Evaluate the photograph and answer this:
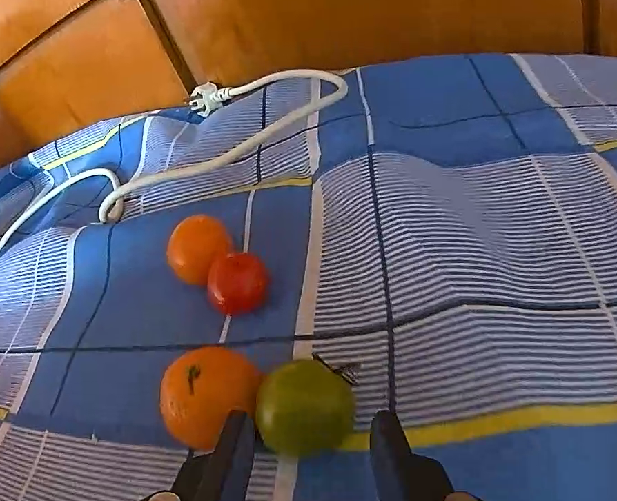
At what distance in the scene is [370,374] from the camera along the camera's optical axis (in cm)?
15.2

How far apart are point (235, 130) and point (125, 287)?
15.0cm

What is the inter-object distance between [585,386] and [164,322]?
0.191m

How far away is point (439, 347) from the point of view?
0.481 ft

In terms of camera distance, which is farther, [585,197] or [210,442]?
[585,197]

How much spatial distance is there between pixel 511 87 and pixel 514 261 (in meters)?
0.173

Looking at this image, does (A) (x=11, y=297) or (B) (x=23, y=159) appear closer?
(A) (x=11, y=297)

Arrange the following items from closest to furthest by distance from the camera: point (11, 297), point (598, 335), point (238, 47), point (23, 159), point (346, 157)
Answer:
point (598, 335), point (346, 157), point (11, 297), point (238, 47), point (23, 159)

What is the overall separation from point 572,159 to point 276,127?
0.167 metres

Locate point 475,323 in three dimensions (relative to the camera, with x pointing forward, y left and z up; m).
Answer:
(0.147, -0.062, -0.026)

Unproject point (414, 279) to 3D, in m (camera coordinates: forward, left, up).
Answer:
(0.170, -0.043, -0.011)

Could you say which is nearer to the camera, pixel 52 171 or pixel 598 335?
pixel 598 335

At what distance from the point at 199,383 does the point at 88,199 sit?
28.4 centimetres

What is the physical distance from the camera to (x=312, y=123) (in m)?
0.279

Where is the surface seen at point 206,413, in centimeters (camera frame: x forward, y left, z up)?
(13.3, 3.5, -5.5)

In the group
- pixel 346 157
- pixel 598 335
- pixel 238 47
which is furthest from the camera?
pixel 238 47

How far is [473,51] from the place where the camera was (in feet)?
1.099

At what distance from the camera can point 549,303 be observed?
147mm

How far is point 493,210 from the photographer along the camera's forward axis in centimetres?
19.2

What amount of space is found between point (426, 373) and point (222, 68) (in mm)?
338

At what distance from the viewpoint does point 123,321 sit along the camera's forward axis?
21.4cm

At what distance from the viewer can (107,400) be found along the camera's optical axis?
0.178 m

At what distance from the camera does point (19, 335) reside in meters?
0.238
